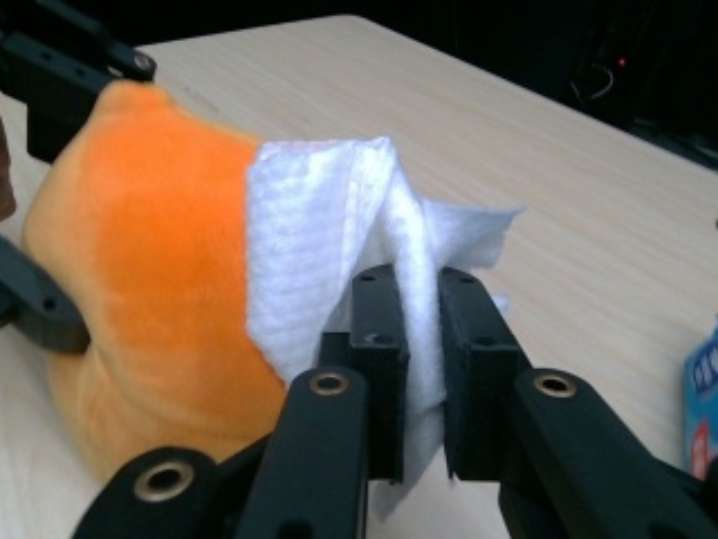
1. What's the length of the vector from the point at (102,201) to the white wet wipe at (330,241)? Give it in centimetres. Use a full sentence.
Measured point to point, the point at (102,201) and the white wet wipe at (330,241) are 6.4 centimetres apart.
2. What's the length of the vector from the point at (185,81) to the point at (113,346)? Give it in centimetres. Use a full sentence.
Measured point to point, the point at (185,81) and the point at (113,346) are 41.2 centimetres apart.
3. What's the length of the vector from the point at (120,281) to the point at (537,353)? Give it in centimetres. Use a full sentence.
Measured point to point, the point at (120,281) and the point at (537,353) are 21.2 centimetres apart.
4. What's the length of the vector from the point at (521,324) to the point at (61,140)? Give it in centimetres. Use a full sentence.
Measured point to point, the point at (521,324) and the point at (61,140) are 23.9 centimetres apart.
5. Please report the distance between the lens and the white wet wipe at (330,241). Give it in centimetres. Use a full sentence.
The camera sees the white wet wipe at (330,241) at a depth of 10.8 centimetres.
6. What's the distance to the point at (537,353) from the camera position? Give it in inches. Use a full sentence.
Measured from the camera, the point at (537,353) is 10.3 inches away.
